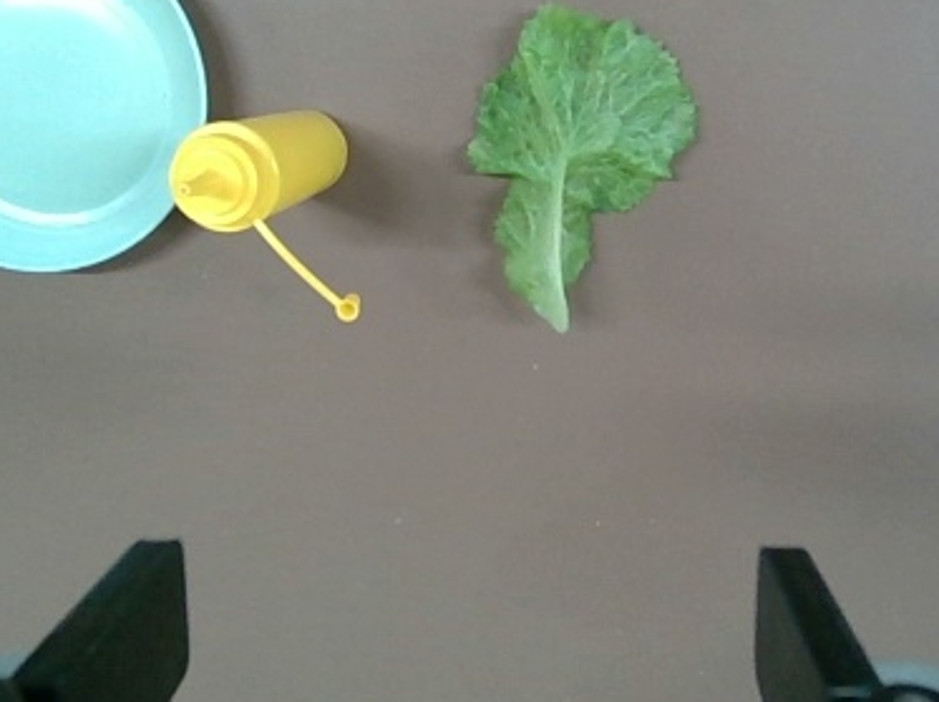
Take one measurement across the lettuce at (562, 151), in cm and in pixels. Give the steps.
True size: about 14.2 cm
Edge pixels: (499, 246), (644, 31)
Size in the image = sqrt((644 - 499)^2 + (246 - 31)^2) = 259 px
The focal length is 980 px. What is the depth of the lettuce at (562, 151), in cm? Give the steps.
Depth = focal length * true size / size in the image = 980 * 14.2 / 259 = 53.7 cm
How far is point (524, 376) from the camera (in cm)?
57.1
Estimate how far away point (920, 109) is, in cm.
54.1
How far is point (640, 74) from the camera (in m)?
0.532
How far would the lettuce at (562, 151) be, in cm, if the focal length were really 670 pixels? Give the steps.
Depth = focal length * true size / size in the image = 670 * 14.2 / 259 = 36.7 cm
